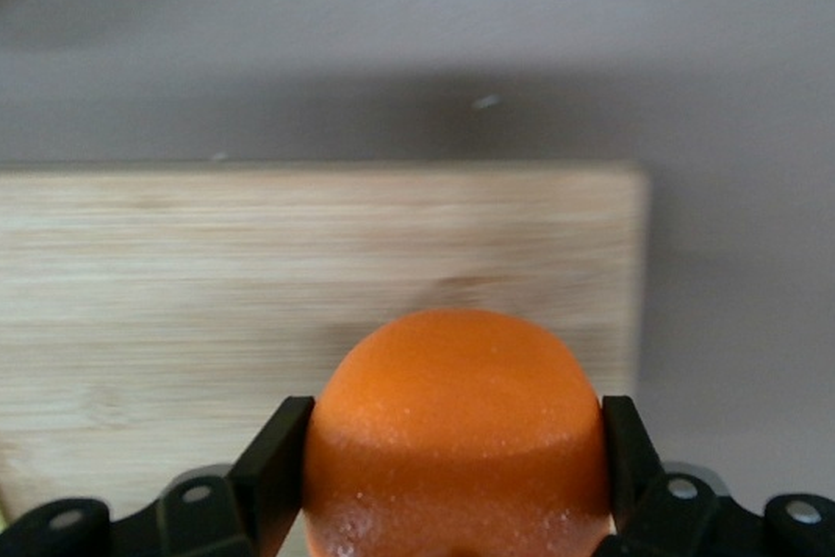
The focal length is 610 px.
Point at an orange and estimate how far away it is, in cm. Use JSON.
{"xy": [457, 442], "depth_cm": 12.3}
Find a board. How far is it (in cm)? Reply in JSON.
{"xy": [172, 299], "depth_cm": 19.3}
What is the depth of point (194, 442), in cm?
20.8
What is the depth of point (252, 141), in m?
0.19
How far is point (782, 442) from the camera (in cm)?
23.5
